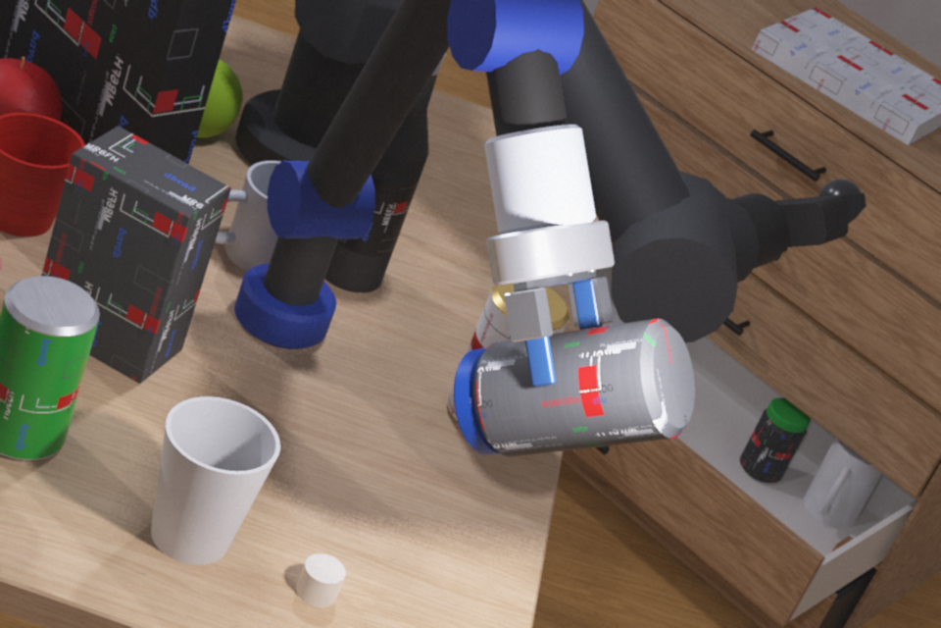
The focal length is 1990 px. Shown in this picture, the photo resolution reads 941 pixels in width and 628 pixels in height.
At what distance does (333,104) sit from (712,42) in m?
0.880

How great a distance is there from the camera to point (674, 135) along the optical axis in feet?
8.657

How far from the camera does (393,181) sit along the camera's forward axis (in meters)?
1.673

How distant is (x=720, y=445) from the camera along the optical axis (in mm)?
2705

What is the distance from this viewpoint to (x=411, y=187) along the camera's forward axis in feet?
5.541

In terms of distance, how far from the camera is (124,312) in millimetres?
1514

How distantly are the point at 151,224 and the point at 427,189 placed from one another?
19.48 inches

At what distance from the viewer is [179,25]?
1641 millimetres

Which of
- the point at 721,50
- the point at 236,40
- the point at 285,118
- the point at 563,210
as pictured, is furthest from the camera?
the point at 721,50

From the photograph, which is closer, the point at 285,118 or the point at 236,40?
the point at 285,118

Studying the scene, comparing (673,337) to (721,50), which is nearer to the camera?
(673,337)

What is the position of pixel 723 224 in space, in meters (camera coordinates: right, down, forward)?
(0.213, -0.075, 1.671)

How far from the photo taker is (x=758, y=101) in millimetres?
2541

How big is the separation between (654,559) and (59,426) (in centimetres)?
139.1

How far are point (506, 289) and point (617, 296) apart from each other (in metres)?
0.113

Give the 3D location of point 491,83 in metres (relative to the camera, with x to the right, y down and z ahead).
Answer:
(0.014, -0.148, 1.283)

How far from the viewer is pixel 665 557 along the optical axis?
2.686 m
